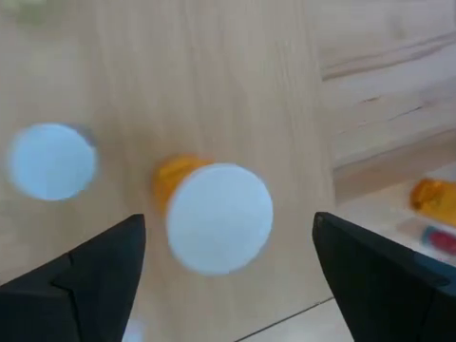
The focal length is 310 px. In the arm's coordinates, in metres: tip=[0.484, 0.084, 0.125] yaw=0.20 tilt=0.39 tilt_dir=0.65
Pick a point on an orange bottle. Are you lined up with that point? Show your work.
Orange bottle: at (213, 214)
Where the gripper would land: (218, 218)
Offset right in the picture ~ -0.003 m
Offset up in the picture ~ 0.003 m
Picture right, in the arm's axes = (cos(yaw), sin(yaw)) = (cos(0.20), sin(0.20)) = (0.980, 0.199)
Picture up, in the arm's axes = (-sin(yaw), cos(yaw)) = (-0.199, 0.980)
Move = offset right * picture right + offset up * picture up = -0.003 * (0.980, 0.199) + 0.003 * (-0.199, 0.980) = (-0.004, 0.002) m
Target = tip + move = (0.484, 0.084) + (-0.004, 0.002) = (0.480, 0.086) m
Length of the move = sqrt((-0.004)**2 + 0.002**2) = 0.004 m
Lined up (within 0.02 m)? 0.004 < 0.02, so yes
